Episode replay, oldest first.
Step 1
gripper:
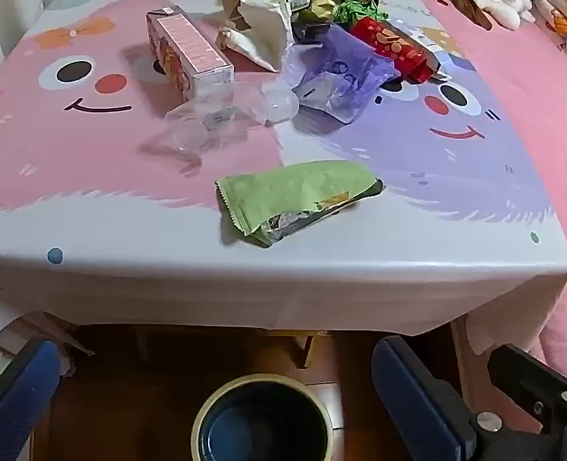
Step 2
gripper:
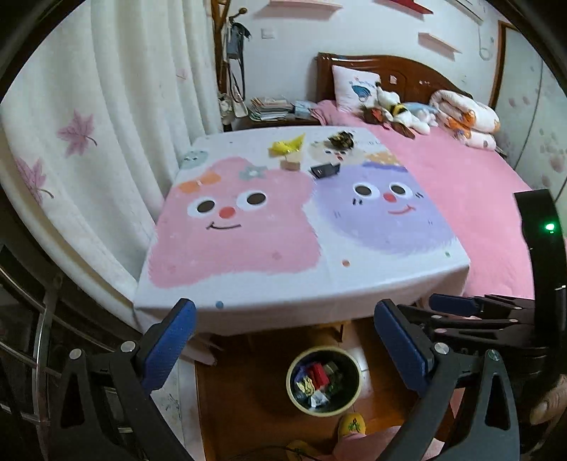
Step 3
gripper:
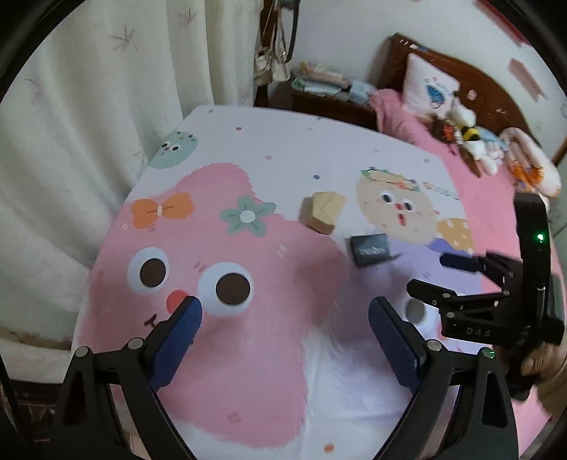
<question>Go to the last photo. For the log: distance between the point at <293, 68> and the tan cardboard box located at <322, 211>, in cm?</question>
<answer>123.8</answer>
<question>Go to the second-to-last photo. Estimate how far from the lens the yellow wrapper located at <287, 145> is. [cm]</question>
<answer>58.1</answer>
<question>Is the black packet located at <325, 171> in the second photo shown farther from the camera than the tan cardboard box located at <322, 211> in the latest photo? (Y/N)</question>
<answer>Y.</answer>
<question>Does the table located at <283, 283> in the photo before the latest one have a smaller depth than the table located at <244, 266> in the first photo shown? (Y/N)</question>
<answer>N.</answer>
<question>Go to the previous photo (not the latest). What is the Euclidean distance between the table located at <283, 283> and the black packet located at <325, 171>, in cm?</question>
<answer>30.7</answer>
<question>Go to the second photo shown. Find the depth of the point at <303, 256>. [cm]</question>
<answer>36.5</answer>
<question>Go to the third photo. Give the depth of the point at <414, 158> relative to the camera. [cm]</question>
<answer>42.2</answer>
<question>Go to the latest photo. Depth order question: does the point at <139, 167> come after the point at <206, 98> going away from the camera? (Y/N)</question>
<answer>N.</answer>
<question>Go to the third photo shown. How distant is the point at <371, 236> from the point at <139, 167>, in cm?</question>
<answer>40.6</answer>
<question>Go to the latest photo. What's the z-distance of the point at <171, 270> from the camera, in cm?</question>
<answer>25.3</answer>
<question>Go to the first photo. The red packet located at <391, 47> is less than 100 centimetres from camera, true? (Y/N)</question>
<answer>Y.</answer>
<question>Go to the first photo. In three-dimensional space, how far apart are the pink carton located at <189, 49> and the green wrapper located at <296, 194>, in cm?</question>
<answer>16.5</answer>
